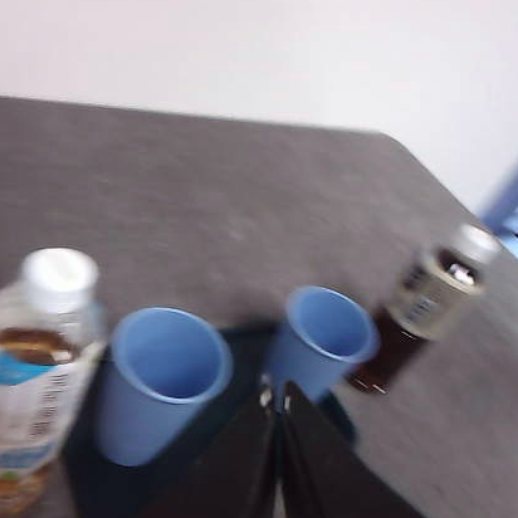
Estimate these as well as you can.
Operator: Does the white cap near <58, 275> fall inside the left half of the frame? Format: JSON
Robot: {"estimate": "yes"}
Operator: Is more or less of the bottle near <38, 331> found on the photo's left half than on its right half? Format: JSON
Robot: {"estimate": "more"}
